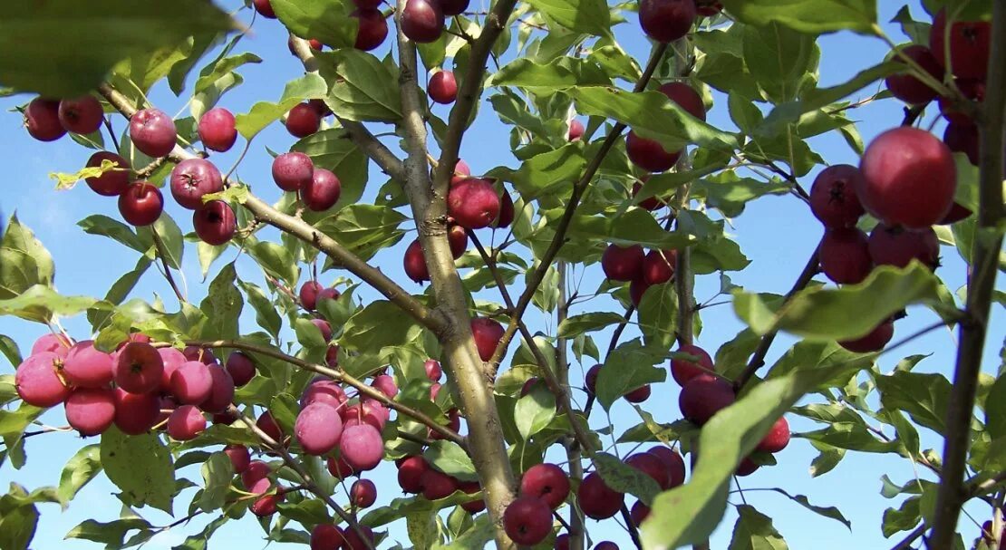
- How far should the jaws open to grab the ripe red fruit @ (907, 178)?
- Something like 1.3 inches.
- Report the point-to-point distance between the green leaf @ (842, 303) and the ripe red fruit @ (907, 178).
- My estimate is 2.4 inches.
